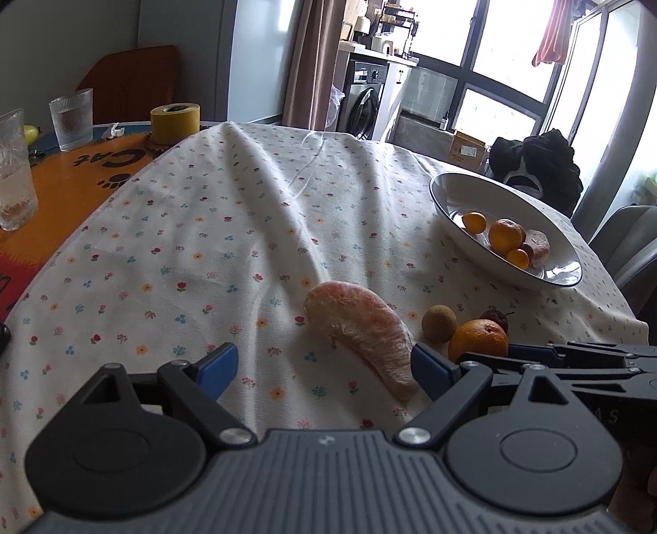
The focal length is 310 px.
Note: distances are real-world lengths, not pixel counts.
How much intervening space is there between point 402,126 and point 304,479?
2944mm

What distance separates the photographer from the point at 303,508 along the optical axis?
0.040 meters

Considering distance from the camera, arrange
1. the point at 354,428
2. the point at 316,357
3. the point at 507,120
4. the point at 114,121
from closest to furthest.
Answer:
1. the point at 354,428
2. the point at 316,357
3. the point at 114,121
4. the point at 507,120

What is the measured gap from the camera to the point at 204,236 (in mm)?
239

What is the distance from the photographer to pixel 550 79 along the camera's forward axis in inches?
64.58

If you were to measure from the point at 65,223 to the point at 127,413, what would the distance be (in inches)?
11.38

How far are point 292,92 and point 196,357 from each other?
114.5 cm

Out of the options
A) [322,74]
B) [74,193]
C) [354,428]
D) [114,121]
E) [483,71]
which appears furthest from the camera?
[483,71]

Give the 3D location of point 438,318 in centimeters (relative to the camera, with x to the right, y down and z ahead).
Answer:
(7.6, 3.0, 19.3)

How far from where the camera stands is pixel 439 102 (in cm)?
236.5

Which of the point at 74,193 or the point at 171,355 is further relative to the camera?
the point at 74,193

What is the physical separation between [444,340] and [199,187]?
27.3cm

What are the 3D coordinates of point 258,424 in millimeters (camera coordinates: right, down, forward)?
(-34, 78, 142)

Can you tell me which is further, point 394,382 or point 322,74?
point 322,74

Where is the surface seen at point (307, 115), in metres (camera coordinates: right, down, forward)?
(-0.070, -0.642, 1.118)

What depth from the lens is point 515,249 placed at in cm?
26.7

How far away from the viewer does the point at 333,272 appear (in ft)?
0.775

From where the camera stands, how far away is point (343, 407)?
0.520 ft

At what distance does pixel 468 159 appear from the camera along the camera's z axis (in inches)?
83.54

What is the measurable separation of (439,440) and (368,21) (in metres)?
2.387

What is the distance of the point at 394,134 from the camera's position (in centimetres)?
260.9

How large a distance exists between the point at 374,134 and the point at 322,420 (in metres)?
2.269

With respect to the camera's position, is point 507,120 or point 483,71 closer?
point 483,71
